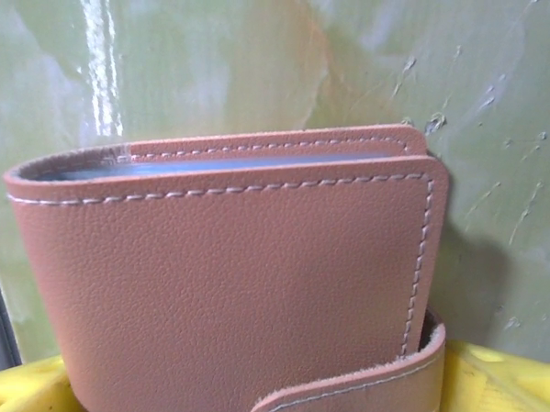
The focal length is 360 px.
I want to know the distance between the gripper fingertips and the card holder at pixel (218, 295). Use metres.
Around 0.041 metres, I'd say.
